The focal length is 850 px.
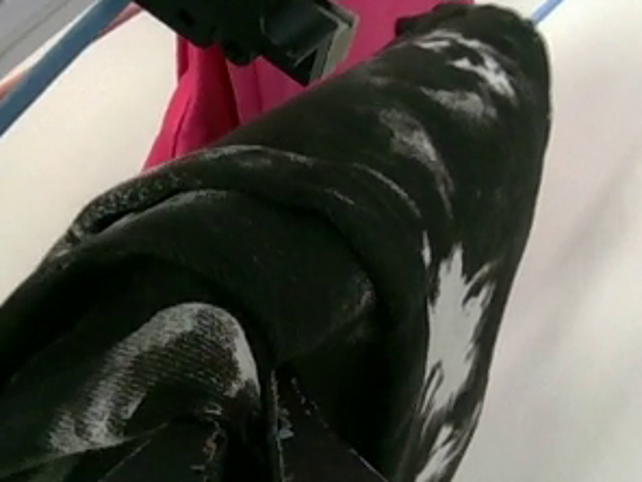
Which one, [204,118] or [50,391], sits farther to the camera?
[204,118]

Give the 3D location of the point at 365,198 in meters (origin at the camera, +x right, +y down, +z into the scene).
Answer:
(0.008, -0.007, 0.151)

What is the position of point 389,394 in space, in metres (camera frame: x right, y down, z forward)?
(0.012, 0.028, 0.154)

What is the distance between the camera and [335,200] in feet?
0.476

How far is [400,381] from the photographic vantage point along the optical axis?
154 millimetres

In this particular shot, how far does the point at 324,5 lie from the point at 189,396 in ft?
0.196

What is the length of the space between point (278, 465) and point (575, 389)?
16.65 inches

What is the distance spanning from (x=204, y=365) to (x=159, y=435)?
0.017m

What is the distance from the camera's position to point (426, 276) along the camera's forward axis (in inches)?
6.22

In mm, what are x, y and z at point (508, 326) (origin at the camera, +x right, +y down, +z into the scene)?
(111, 51, 513)

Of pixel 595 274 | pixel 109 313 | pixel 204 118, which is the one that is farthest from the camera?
pixel 595 274

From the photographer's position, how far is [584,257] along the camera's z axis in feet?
1.761

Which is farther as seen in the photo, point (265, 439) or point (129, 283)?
point (129, 283)

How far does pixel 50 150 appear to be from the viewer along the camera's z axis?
2.079 ft

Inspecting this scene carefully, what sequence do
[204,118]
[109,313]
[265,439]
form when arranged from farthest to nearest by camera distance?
[204,118] → [109,313] → [265,439]

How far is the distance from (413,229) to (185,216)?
44mm

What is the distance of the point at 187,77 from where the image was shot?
1.173 feet

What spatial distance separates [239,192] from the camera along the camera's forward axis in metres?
0.143

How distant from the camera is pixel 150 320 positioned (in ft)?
0.409

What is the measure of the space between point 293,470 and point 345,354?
0.054 meters

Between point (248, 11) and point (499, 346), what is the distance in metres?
0.416

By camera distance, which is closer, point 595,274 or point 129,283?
point 129,283

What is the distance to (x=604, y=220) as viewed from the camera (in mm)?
551
